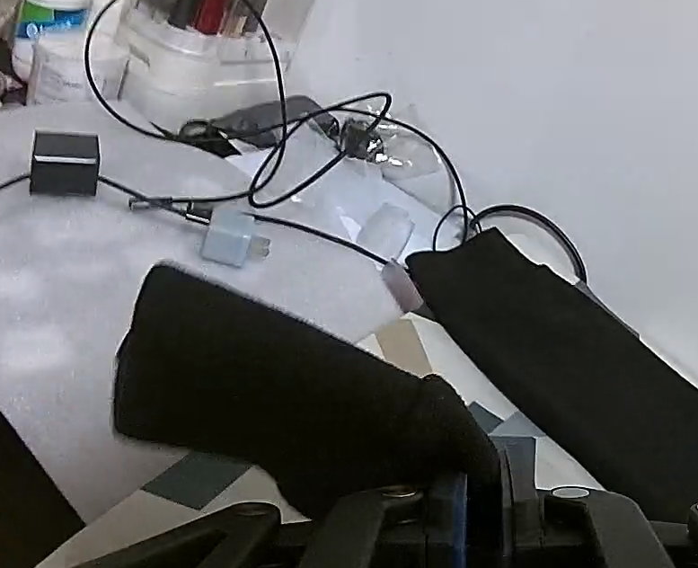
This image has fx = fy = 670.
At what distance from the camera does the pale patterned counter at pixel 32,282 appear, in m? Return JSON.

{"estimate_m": 0.384}

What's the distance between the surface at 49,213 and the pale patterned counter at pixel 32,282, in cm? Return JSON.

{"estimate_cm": 7.0}

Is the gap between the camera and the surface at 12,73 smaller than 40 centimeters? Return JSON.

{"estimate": false}

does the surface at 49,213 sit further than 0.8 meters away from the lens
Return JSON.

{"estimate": false}

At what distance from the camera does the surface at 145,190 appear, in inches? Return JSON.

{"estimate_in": 19.6}

